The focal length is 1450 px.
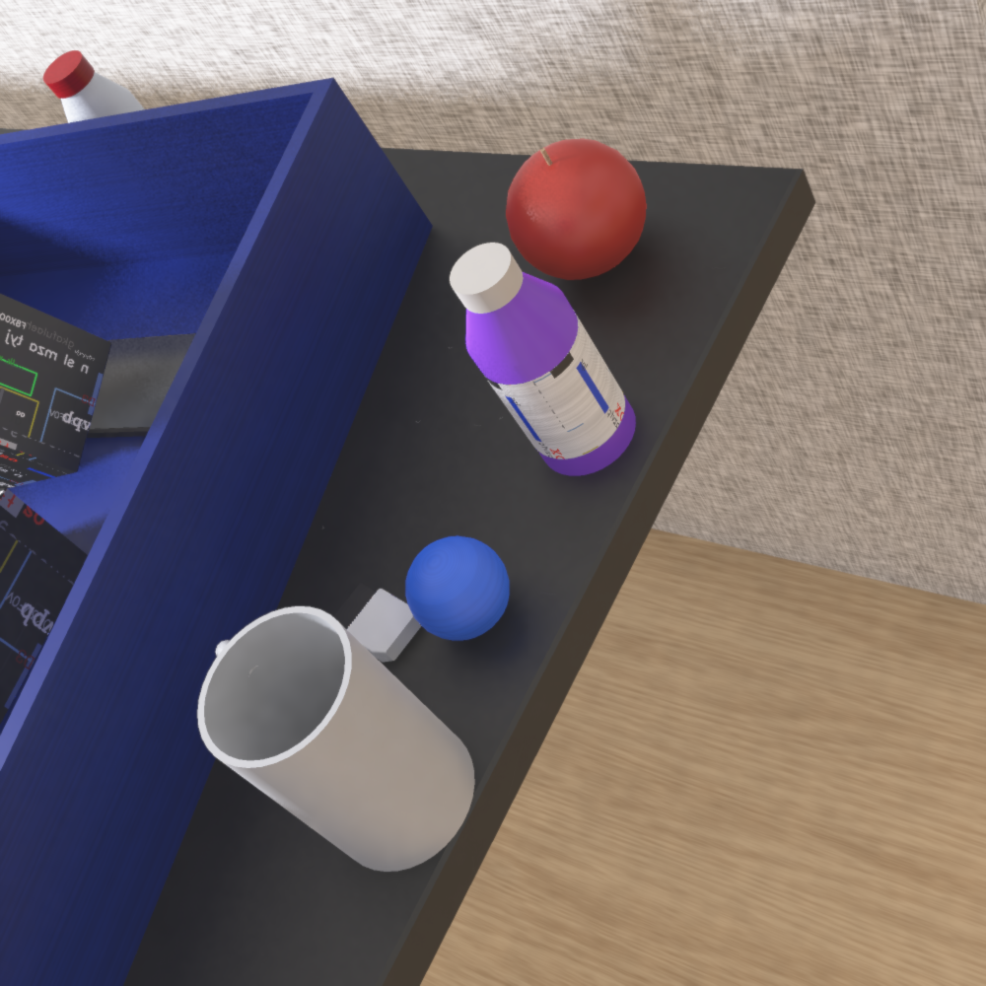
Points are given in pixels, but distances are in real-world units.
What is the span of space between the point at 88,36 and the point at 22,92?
0.699 ft

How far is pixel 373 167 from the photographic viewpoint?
0.831 m

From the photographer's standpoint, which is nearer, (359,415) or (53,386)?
(53,386)

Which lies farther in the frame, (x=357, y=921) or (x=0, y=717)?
(x=0, y=717)

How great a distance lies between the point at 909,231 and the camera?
3.633 ft

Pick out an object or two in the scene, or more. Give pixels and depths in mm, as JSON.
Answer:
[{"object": "mug", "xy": [359, 754], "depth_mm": 574}, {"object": "ball", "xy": [457, 588], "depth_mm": 657}]

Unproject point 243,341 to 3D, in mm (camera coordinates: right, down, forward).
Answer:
(-127, -77, 735)

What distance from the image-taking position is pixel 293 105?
813 mm

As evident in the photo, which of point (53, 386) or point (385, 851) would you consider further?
point (53, 386)

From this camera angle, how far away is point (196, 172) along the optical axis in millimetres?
892

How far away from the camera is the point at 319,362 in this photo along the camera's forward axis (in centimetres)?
79.0

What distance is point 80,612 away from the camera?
64.3 centimetres

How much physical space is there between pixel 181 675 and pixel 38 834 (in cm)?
10.6

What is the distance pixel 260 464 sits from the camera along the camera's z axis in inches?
29.45

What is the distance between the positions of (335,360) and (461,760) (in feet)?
0.856

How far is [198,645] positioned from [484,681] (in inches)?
5.69

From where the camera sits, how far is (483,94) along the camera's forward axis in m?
1.217

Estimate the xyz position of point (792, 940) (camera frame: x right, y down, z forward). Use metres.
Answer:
(0.301, 0.449, 1.458)
